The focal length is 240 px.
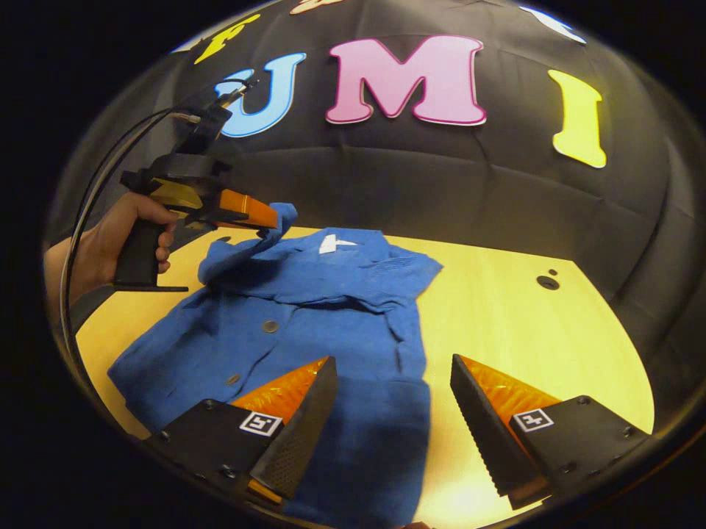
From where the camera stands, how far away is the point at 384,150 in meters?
0.468

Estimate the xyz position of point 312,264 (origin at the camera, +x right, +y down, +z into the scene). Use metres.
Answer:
(-0.077, -0.001, 0.443)

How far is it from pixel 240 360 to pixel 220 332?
0.238ft

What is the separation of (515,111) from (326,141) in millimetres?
437

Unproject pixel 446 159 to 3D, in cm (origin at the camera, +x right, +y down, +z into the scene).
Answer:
(19.0, -25.8, 43.0)

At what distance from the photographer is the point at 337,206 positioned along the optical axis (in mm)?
609

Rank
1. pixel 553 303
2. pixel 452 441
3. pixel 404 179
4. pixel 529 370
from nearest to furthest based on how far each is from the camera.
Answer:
pixel 452 441 → pixel 529 370 → pixel 553 303 → pixel 404 179

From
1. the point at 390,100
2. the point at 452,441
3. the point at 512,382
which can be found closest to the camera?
the point at 512,382

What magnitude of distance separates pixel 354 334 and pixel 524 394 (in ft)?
0.733

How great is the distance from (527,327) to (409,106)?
1.706 ft

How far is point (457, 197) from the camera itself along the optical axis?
1.558 ft

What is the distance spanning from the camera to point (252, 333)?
0.281 metres

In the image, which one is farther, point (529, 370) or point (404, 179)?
point (404, 179)

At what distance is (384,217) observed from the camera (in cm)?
57.9

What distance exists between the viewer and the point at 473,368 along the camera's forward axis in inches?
4.32

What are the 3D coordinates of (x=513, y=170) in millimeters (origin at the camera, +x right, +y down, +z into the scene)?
(333, -236, 380)

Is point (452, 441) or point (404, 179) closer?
point (452, 441)

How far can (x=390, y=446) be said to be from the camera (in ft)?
0.456

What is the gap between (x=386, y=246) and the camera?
0.508 meters

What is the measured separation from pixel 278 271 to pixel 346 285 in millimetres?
140

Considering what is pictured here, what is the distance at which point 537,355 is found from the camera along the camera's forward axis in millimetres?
213

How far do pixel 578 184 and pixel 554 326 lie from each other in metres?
0.388

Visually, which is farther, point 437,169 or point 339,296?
point 437,169
